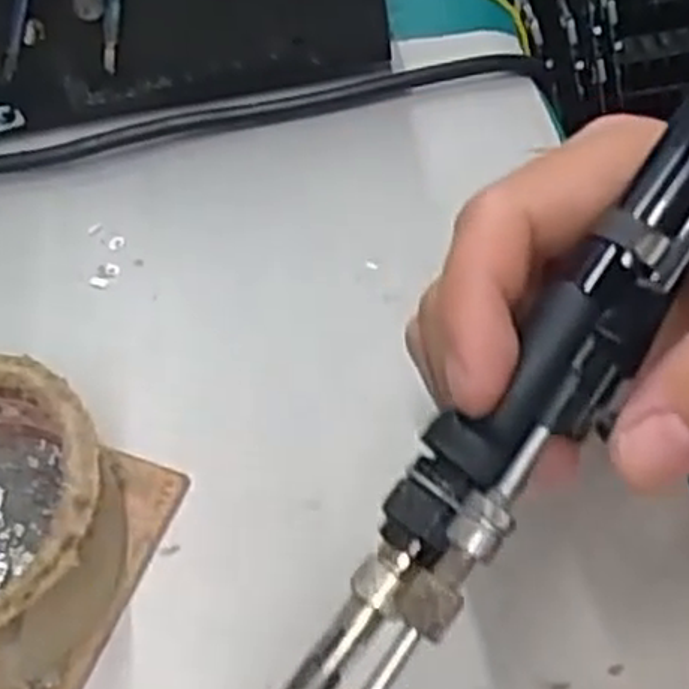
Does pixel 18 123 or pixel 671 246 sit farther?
pixel 18 123

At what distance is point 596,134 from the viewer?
0.245 m

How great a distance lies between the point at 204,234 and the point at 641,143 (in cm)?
16.8

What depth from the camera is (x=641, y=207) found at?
0.736 ft

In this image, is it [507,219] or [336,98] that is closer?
[507,219]

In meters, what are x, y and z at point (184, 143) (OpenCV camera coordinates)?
(-0.059, -0.075, 0.381)

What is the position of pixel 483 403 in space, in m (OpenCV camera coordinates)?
(0.028, 0.012, 0.215)

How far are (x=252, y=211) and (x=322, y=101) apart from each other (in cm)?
5.4

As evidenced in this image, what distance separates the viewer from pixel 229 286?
347 millimetres

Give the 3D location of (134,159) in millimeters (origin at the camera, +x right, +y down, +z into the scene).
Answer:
(-78, -68, 377)

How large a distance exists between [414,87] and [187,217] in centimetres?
9.8

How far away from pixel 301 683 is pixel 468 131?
22.4 centimetres

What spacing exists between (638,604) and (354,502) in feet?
0.260

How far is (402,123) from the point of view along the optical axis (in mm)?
382

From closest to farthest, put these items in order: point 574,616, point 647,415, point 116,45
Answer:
point 647,415
point 574,616
point 116,45

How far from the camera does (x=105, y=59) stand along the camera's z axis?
1.190 feet

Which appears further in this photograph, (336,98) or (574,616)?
(336,98)

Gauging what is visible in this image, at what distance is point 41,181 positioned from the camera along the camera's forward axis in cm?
37.4

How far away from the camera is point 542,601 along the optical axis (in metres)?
0.277

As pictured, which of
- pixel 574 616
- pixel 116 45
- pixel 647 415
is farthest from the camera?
pixel 116 45

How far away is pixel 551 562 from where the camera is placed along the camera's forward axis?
0.920ft

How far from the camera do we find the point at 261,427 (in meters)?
0.315

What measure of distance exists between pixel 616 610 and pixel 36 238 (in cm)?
22.3
